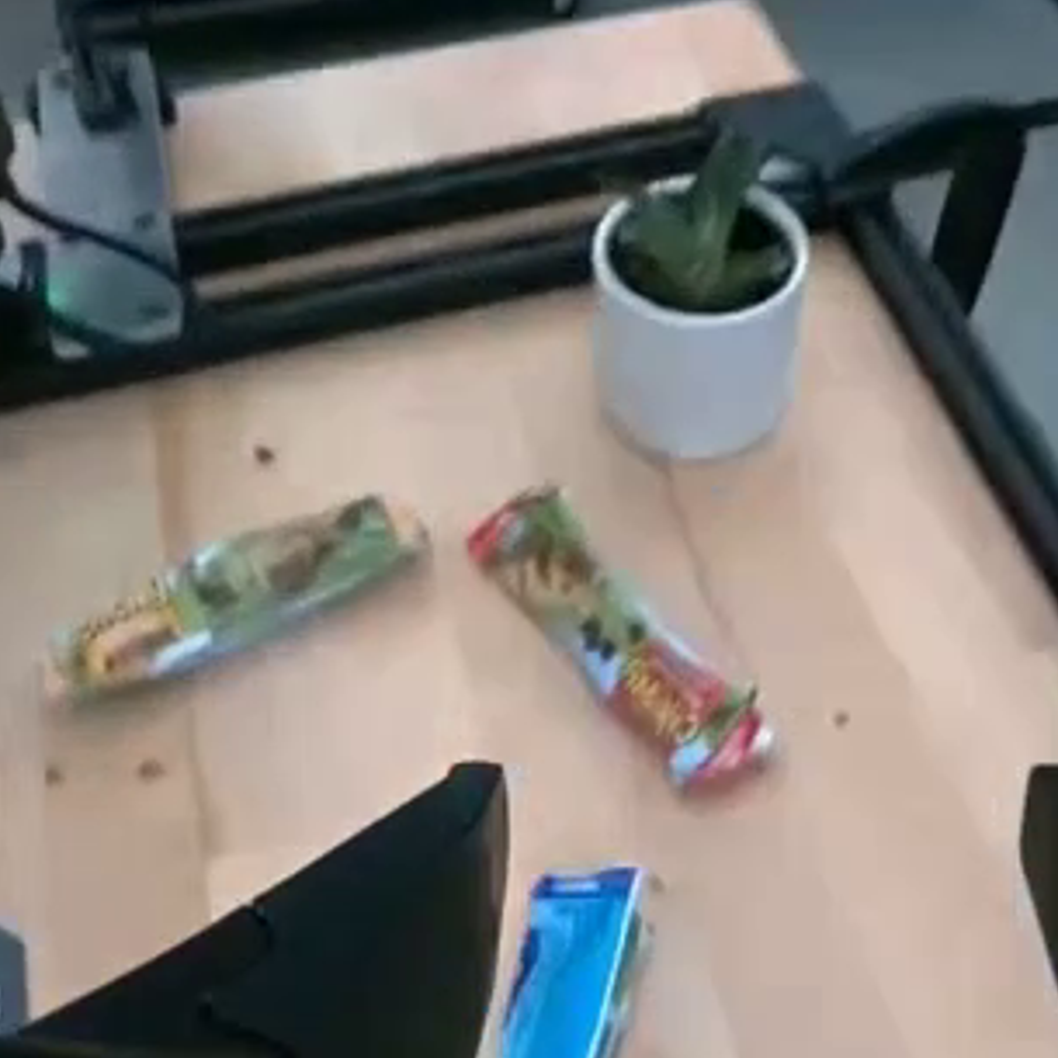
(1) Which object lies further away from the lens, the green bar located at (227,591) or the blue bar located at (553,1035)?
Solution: green bar
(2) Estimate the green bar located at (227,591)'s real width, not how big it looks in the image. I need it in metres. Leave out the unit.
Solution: 0.038
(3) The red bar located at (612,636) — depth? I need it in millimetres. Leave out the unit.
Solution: 369
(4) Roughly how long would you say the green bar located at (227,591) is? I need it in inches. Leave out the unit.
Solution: 5.0
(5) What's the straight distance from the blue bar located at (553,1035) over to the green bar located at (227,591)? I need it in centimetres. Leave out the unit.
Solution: 18.5
